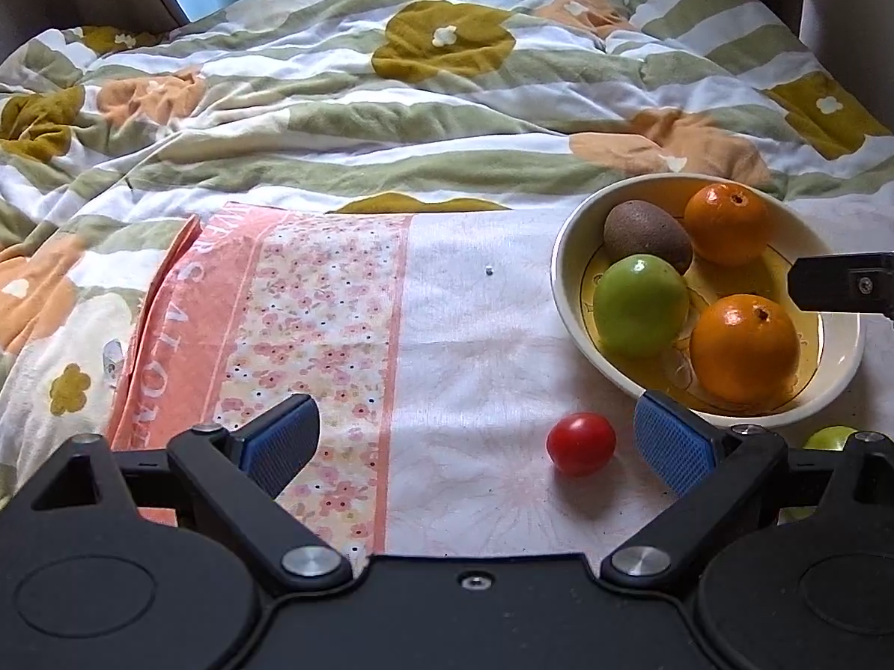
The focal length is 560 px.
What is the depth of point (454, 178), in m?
0.723
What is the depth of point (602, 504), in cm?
25.6
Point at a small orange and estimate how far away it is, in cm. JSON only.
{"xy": [728, 218], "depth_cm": 32.7}
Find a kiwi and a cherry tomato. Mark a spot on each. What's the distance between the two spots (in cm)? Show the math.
Kiwi: pixel (636, 225), depth: about 33.3 cm
Cherry tomato: pixel (582, 439), depth: about 25.8 cm
Offset in the image plane: about 11.9 cm
Depth offset = 33.3 - 25.8 = 7.5 cm
Straight-line distance = sqrt(offset in the image plane^2 + depth offset^2) = sqrt(11.9^2 + 7.5^2) = 14.1 cm
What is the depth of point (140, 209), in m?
0.761
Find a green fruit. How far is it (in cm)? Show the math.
Location: (641, 296)
Edges: (641, 254), (641, 357)
Size in pixels = 357 - 254 = 103 px
Real size: about 5.5 cm
Depth = focal length * real size / size in pixels = 560 * 5.5 / 103 = 29.9 cm
